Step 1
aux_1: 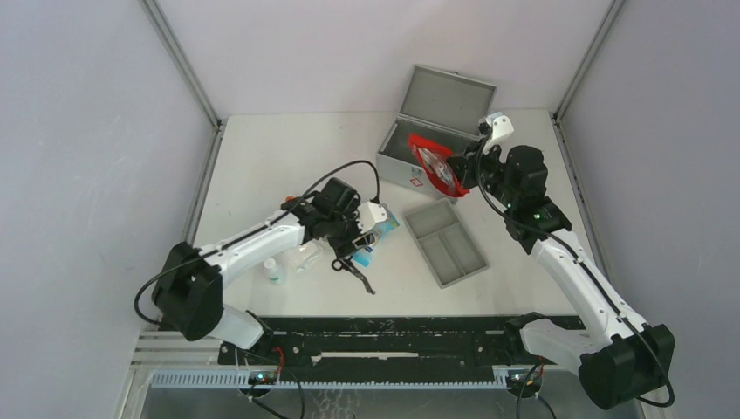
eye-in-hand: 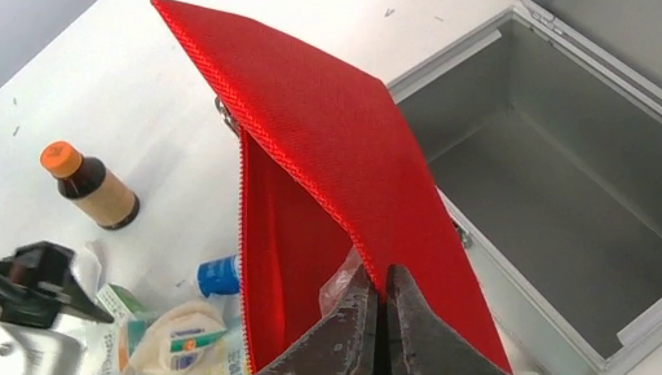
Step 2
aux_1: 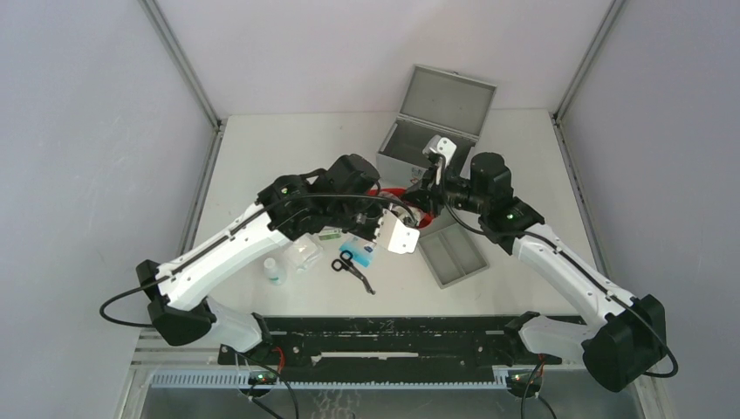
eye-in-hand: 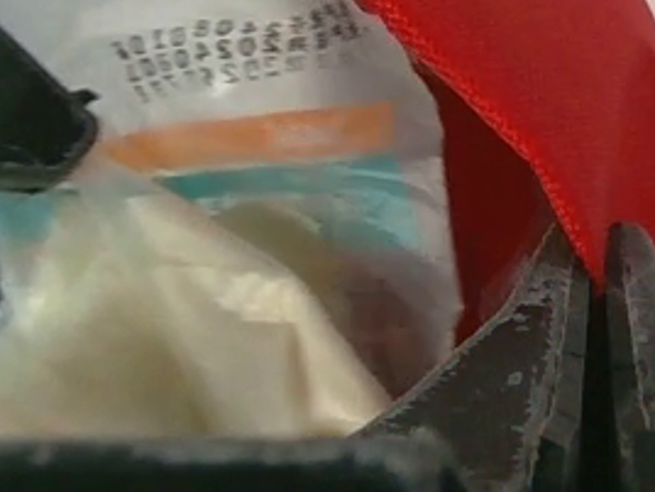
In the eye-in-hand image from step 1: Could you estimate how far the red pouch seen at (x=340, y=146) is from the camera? About 14.7 cm.
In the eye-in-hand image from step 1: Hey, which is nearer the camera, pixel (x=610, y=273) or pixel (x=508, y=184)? The closer one is pixel (x=610, y=273).
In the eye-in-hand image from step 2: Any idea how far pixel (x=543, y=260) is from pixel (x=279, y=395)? Close to 4.0 cm.
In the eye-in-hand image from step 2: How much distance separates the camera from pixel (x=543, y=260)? Estimated at 12.2 cm.
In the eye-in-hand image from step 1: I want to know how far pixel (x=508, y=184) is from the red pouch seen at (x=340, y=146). Somewhere around 36.7 cm.
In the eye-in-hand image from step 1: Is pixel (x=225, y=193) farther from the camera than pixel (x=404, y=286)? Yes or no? Yes.
